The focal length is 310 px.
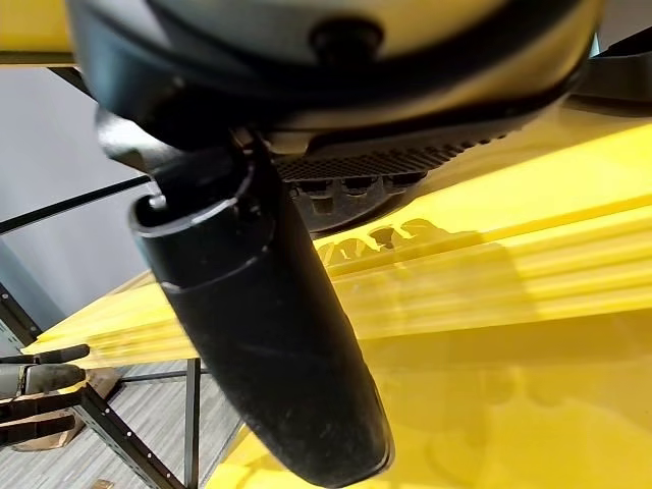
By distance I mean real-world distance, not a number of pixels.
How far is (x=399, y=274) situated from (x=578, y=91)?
0.225 metres

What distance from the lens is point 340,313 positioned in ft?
0.246

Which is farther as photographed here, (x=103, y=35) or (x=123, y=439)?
(x=123, y=439)

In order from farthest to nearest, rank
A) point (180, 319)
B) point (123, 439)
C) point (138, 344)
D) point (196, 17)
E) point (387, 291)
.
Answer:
point (123, 439), point (138, 344), point (387, 291), point (180, 319), point (196, 17)

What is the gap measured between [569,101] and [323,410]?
338 millimetres

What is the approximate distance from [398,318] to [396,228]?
6.3cm

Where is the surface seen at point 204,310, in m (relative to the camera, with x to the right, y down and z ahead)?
(-0.025, 0.012, 0.063)

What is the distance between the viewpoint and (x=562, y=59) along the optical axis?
49 mm

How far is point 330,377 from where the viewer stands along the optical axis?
0.070 m

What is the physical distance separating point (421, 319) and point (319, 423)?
127 millimetres

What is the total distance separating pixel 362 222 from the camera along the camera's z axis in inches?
9.42

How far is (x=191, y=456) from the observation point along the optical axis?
0.602 metres

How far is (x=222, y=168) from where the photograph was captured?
57 mm

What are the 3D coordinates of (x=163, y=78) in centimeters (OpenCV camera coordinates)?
(-2.5, -2.7, 4.7)

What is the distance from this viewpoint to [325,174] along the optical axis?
7.8 centimetres

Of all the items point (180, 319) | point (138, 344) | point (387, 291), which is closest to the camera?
point (180, 319)

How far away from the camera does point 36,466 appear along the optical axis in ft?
4.422

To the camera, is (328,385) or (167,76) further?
(328,385)

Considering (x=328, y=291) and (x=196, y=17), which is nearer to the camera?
(x=196, y=17)

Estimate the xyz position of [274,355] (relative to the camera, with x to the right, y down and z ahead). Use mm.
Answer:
(-11, 22, 67)

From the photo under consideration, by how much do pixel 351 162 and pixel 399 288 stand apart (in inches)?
4.95

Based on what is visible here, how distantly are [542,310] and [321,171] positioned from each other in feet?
0.487

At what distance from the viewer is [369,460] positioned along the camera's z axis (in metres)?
0.081
